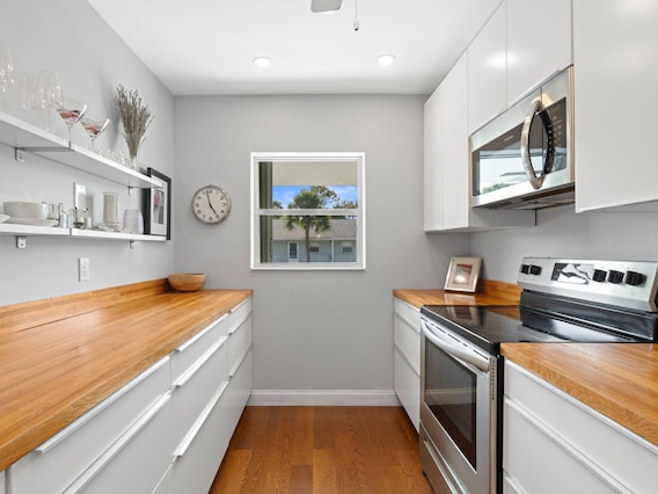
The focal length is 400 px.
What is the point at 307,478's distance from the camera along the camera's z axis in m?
2.18

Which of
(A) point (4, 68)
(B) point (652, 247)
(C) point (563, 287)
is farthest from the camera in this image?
(C) point (563, 287)

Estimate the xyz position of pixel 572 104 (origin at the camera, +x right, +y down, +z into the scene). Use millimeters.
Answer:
(854, -498, 1454)

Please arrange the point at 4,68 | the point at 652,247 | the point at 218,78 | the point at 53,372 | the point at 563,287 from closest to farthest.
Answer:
the point at 53,372, the point at 4,68, the point at 652,247, the point at 563,287, the point at 218,78

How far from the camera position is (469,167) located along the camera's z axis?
237 cm

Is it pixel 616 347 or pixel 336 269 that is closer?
pixel 616 347

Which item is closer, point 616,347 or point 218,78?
point 616,347

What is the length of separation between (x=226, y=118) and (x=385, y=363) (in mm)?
2338

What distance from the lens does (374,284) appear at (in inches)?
128

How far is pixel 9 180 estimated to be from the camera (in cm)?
145

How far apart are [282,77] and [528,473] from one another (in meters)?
2.72

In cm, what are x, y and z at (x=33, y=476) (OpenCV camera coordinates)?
(-52, 40, 68)

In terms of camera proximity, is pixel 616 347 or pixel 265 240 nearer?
pixel 616 347

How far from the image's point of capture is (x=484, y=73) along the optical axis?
6.95 ft

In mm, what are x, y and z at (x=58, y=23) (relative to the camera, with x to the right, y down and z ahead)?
(-1215, -1001, 1763)

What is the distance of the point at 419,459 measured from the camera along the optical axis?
7.64 feet

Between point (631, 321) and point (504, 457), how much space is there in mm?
658

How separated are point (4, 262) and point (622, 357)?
6.74 feet

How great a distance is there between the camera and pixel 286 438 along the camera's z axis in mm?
2623

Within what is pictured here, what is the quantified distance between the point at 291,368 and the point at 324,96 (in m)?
2.19

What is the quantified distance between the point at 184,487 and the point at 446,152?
238 centimetres

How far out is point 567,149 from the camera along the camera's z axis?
148 cm

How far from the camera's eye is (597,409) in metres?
0.92
